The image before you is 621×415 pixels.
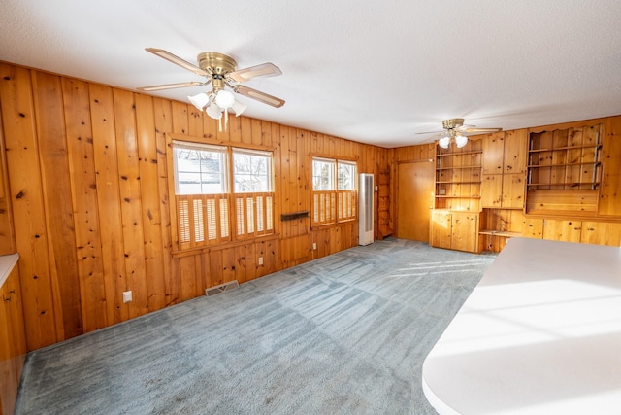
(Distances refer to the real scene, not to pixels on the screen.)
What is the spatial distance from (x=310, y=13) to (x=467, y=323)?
1.77 metres

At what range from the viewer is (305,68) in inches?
86.2

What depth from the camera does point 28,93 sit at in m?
2.16

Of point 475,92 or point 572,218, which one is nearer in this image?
point 475,92

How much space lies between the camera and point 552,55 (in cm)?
199

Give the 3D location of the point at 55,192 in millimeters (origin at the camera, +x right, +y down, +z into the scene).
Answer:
(-2301, -131, 2299)

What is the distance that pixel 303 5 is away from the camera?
1.44 m

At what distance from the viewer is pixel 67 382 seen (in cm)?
187

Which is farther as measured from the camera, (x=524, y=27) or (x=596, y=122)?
(x=596, y=122)

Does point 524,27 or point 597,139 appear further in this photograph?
point 597,139

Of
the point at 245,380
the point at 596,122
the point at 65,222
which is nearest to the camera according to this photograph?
the point at 245,380

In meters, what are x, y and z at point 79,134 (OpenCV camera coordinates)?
(-2.17, -0.68, 2.39)

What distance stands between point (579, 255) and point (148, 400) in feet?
10.7

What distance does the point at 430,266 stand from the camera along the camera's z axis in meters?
4.27

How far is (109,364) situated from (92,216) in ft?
4.44

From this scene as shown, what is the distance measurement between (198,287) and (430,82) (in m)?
3.49

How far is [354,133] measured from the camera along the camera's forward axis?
4.85 m

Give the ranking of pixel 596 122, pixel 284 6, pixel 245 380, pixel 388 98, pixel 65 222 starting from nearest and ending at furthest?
pixel 284 6 → pixel 245 380 → pixel 65 222 → pixel 388 98 → pixel 596 122

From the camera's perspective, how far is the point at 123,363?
81.3 inches

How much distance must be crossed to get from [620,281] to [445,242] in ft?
13.7

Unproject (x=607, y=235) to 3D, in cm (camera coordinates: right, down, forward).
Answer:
(454, 43, 388)

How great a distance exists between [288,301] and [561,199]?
515cm

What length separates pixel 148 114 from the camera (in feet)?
9.11
